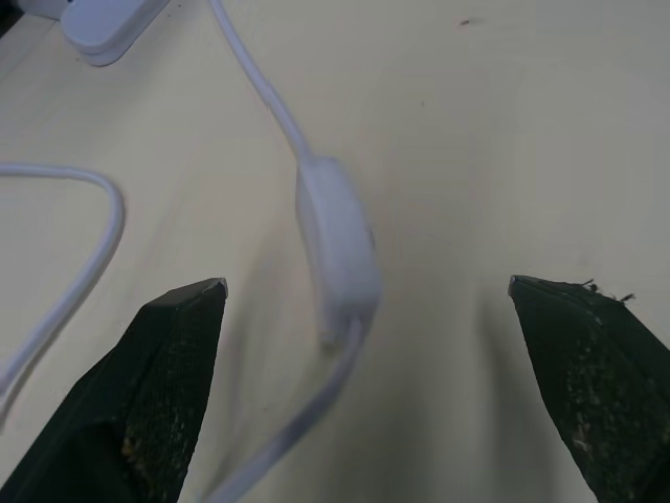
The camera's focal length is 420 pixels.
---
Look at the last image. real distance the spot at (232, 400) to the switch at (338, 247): 2.3 inches.
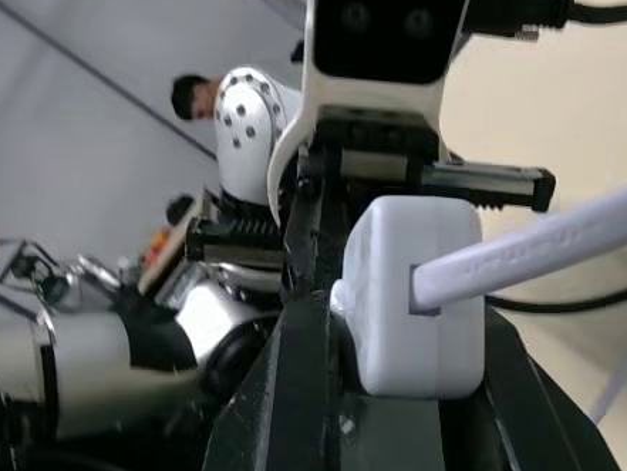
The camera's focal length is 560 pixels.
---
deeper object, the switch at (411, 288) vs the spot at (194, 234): The spot at (194, 234).
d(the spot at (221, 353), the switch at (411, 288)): 9.9 inches.
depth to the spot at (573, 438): 2.4 inches.
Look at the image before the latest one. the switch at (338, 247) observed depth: 4.7 inches.
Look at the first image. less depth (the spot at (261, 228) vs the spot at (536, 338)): The spot at (536, 338).
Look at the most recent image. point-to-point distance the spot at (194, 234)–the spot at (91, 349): 4.7 inches.
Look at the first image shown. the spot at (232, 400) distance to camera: 5.0 inches.
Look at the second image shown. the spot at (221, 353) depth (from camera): 12.0 inches.
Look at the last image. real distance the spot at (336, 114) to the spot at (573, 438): 5.0 inches.
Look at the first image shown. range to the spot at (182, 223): 6.3 inches.
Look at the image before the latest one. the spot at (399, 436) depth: 4.4 inches.
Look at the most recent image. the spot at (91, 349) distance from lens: 12.0 inches.
